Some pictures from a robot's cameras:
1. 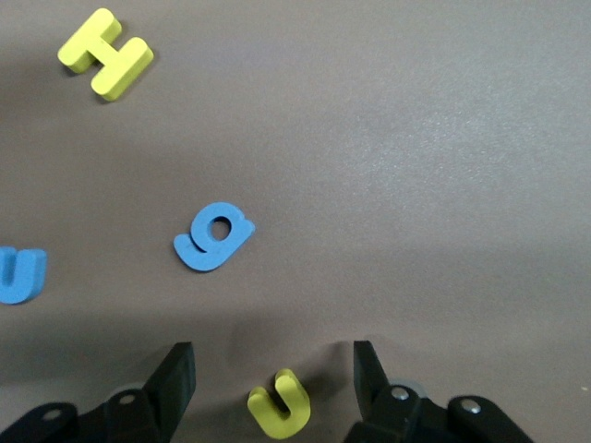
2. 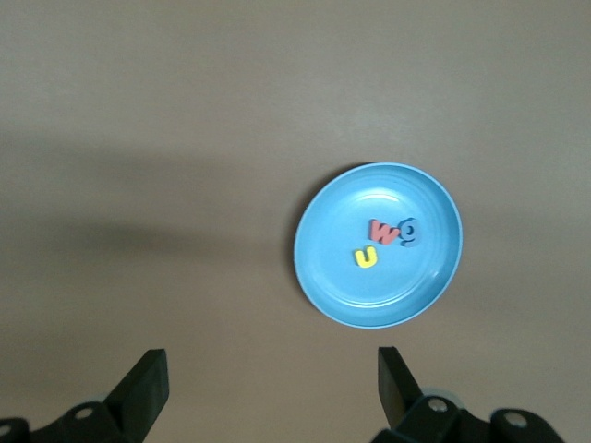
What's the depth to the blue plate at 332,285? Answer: 0.422 m.
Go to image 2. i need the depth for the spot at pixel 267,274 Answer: 0.418 m.
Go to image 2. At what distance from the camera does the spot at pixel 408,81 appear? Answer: 0.386 m.
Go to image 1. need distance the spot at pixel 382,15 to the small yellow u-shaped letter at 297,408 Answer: 0.186 m.
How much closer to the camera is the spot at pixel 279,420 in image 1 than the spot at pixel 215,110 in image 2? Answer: 0.217 m.
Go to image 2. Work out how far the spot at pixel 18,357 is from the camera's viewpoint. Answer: 0.406 m.
